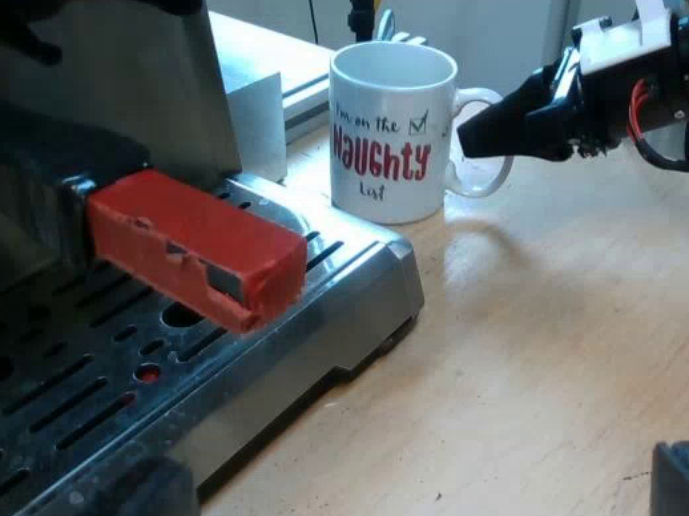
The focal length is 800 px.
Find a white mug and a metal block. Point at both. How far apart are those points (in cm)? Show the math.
White mug: at (390, 127), depth ~ 49.1 cm
Metal block: at (260, 120), depth ~ 53.6 cm
Difference across the image ~ 8.8 cm
Depth difference = 53.6 - 49.1 = 4.5 cm
Straight-line distance = sqrt(difference across the image**2 + depth difference**2) = sqrt(8.8**2 + 4.5**2) = 9.9 cm
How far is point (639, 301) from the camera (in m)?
0.490
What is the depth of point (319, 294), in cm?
38.1
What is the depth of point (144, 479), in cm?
10.8
